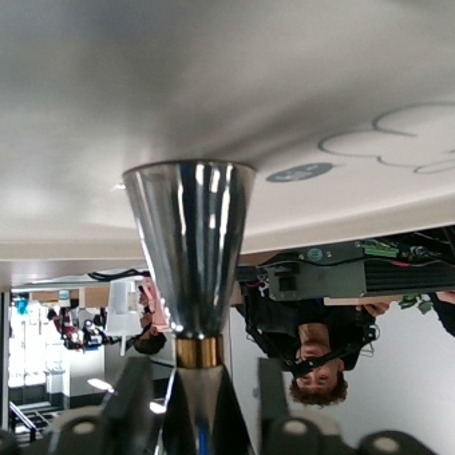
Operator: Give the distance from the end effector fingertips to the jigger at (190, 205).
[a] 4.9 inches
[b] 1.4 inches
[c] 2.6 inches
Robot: c
